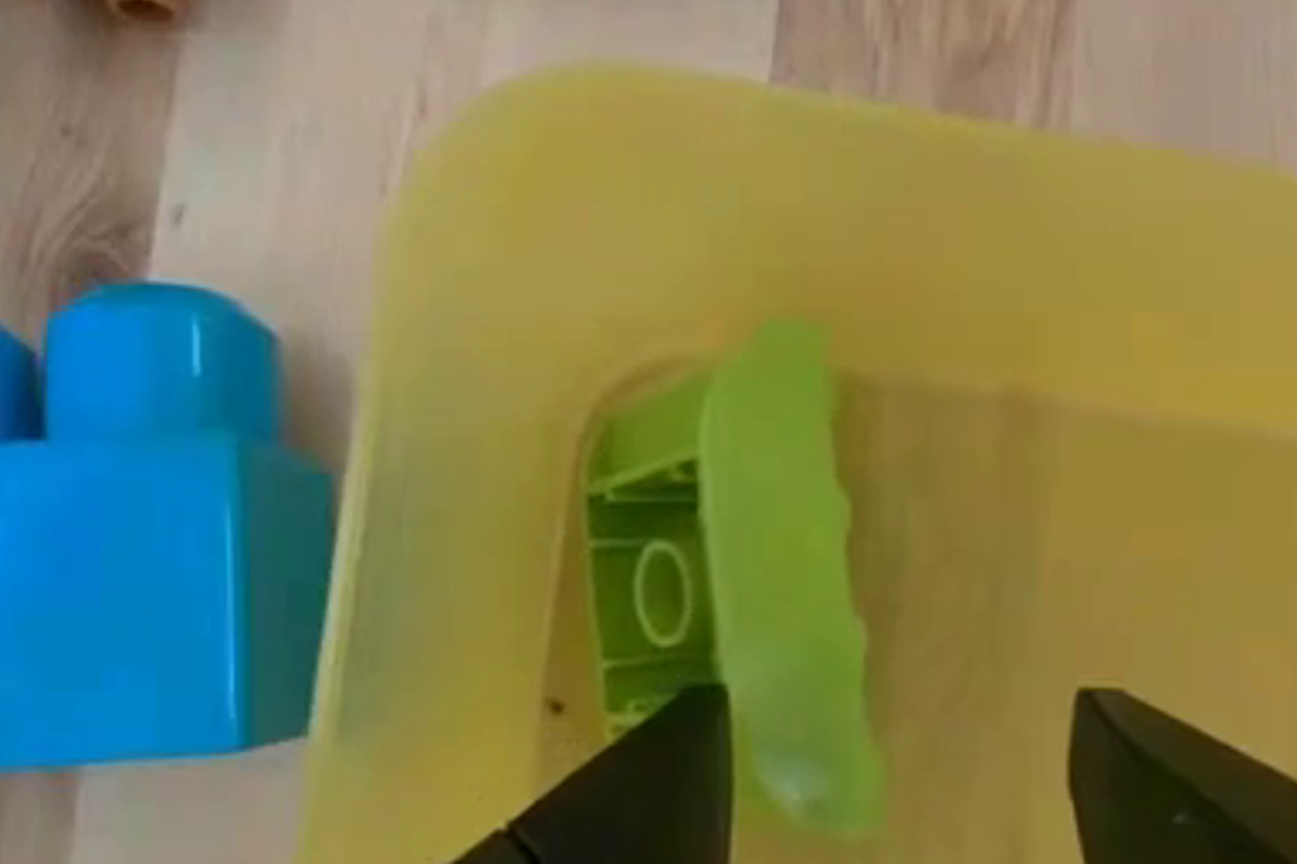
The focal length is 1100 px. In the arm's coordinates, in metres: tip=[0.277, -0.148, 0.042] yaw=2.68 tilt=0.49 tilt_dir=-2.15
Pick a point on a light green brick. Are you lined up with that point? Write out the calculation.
Light green brick: at (736, 577)
Spot straight below the gripper: (856, 732)
Gap right in the picture ≈ -0.018 m
Gap up in the picture ≈ 0.017 m
Picture right, in the arm's axes = (cos(yaw), sin(yaw)) = (cos(2.68), sin(2.68)) = (-0.895, 0.445)
Picture up, in the arm's axes = (-sin(yaw), cos(yaw)) = (-0.445, -0.895)
Move = gap right * picture right + gap up * picture up = -0.018 * (-0.895, 0.445) + 0.017 * (-0.445, -0.895) = (0.009, -0.023) m
Target = tip + move = (0.277, -0.148) + (0.009, -0.023) = (0.286, -0.171) m
Length of the move = sqrt(0.009^2 + (-0.023)^2) = 0.025 m
Lined up (within 0.02 m)? 0.025 >= 0.02, so no
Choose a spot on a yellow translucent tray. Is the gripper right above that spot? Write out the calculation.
Yellow translucent tray: at (1251, 513)
Spot straight below the gripper: (856, 732)
Gap right in the picture ≈ 0.064 m
Gap up in the picture ≈ 0.034 m
Picture right, in the arm's axes = (cos(yaw), sin(yaw)) = (cos(2.68), sin(2.68)) = (-0.895, 0.445)
Picture up, in the arm's axes = (-sin(yaw), cos(yaw)) = (-0.445, -0.895)
Move = gap right * picture right + gap up * picture up = 0.064 * (-0.895, 0.445) + 0.034 * (-0.445, -0.895) = (-0.072, -0.002) m
Target = tip + move = (0.277, -0.148) + (-0.072, -0.002) = (0.205, -0.150) m
Length of the move = sqrt((-0.072)^2 + (-0.002)^2) = 0.072 m
Lined up (within 0.02 m)? 0.072 >= 0.02, so no
